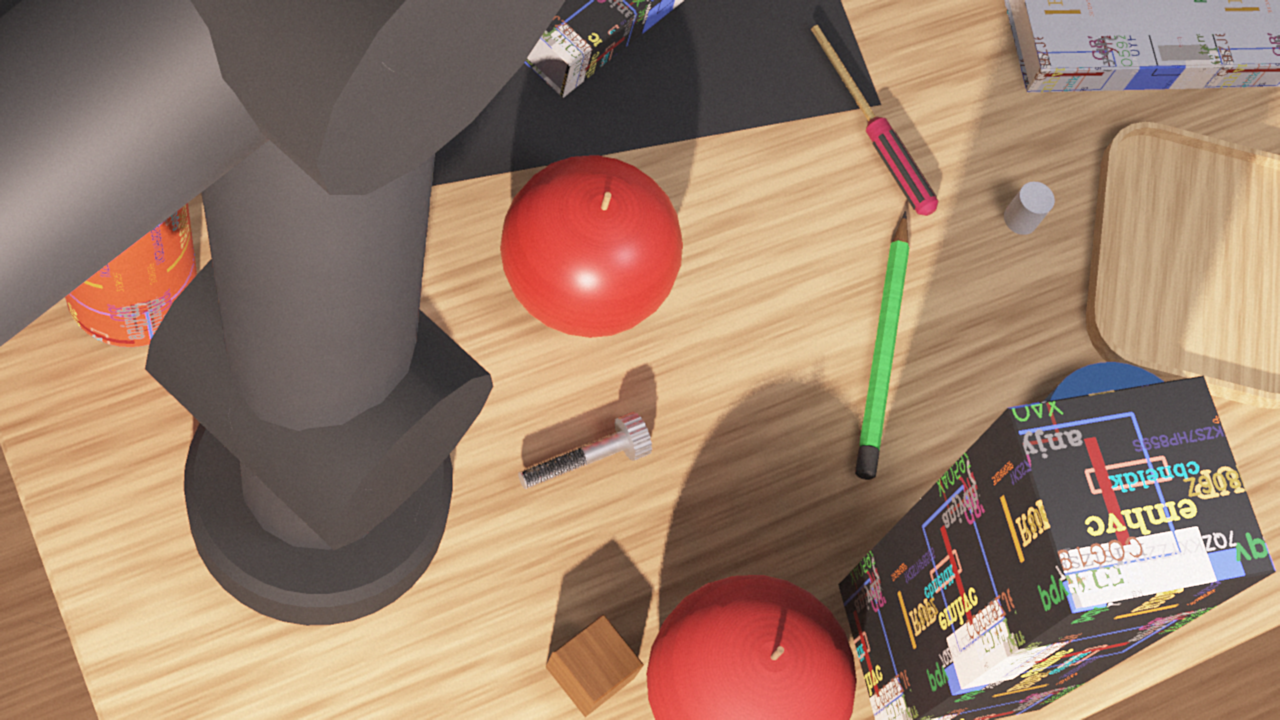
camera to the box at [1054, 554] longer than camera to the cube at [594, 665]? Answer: no
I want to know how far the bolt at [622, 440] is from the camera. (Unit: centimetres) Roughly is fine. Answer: approx. 74 centimetres
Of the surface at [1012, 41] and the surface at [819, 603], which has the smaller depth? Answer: the surface at [819, 603]
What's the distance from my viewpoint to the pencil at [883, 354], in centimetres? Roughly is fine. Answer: approx. 78 centimetres
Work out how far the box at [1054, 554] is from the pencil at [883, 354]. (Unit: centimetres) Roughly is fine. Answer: approx. 24 centimetres
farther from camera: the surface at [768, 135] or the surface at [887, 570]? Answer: the surface at [768, 135]
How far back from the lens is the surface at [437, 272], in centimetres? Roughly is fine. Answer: approx. 77 centimetres
